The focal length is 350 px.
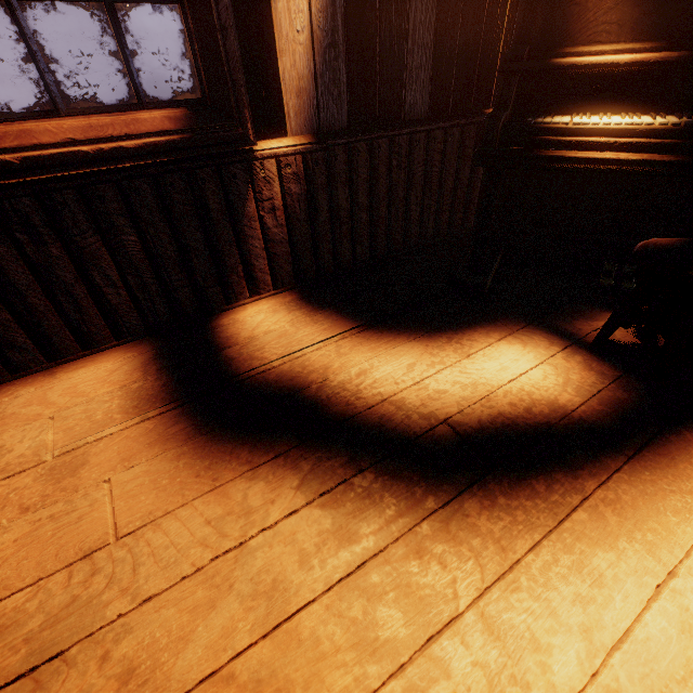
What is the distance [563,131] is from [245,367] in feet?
6.22

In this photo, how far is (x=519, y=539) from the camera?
105 centimetres

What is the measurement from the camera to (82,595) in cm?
99

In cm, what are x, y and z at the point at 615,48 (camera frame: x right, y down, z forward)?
(129, -143, 167)

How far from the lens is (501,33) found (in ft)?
7.31

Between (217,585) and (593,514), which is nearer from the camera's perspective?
(217,585)

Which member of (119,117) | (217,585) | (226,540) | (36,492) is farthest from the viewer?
(119,117)

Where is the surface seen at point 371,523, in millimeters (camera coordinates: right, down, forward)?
(82, 568, 1111)

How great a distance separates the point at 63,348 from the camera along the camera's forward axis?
1780 mm

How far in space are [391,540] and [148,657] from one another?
0.69m

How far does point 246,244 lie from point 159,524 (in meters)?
1.46

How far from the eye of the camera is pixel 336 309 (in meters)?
2.09

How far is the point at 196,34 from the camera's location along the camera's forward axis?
4.72ft

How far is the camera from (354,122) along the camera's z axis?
202 centimetres

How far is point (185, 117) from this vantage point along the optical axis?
61.0 inches

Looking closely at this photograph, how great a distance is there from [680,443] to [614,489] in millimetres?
385

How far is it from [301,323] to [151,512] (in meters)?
1.15

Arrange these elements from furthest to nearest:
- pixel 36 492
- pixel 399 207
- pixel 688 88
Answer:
pixel 399 207 > pixel 688 88 > pixel 36 492

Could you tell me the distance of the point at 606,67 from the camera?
5.27 feet

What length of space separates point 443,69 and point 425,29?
253mm

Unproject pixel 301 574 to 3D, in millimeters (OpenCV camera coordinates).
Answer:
(-131, 663, 1008)

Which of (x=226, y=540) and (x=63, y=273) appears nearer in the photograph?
(x=226, y=540)

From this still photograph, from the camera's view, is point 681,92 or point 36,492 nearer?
point 36,492
